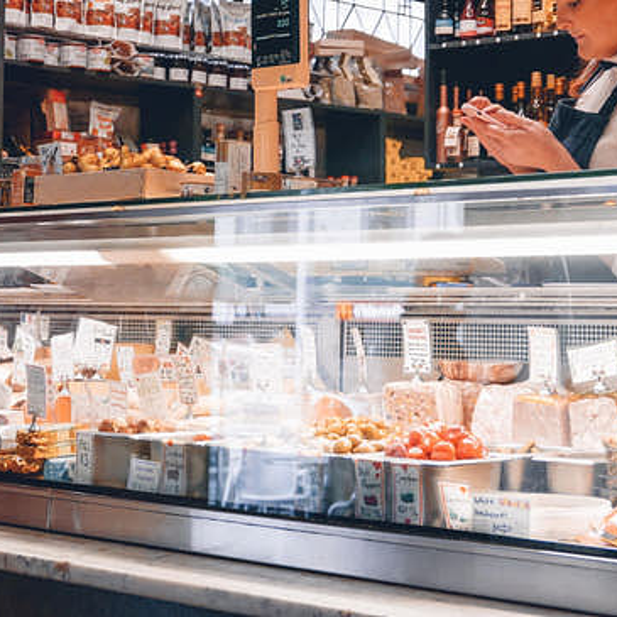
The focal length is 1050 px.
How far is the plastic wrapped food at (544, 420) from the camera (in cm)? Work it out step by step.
Edge pixels: (513, 419), (567, 419)
True size ≈ 11.8 cm
Size in pixels = 567 - 513 = 54 px
Distance from the camera = focal length · true size / size in pixels = 1050 · 11.8 / 54 = 229.4 cm
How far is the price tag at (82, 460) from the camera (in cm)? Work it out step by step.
Edge pixels: (86, 431), (82, 484)
True size ≈ 11.4 cm
Size in pixels = √((86 - 82)² + (484 - 431)²) = 53 px
Distance from the camera = focal length · true size / size in pixels = 1050 · 11.4 / 53 = 225.8 cm
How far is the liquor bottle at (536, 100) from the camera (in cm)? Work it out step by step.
Edge pixels: (542, 73), (536, 120)
True size ≈ 22.0 cm
Size in pixels = √((542 - 536)² + (120 - 73)²) = 47 px
Distance from the camera = focal length · true size / size in pixels = 1050 · 22.0 / 47 = 491.5 cm
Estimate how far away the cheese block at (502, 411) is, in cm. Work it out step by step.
Edge pixels: (508, 385), (490, 446)
True size ≈ 14.2 cm
Size in pixels = √((508 - 490)² + (446 - 385)²) = 64 px
Distance from the camera = focal length · true size / size in pixels = 1050 · 14.2 / 64 = 233.0 cm
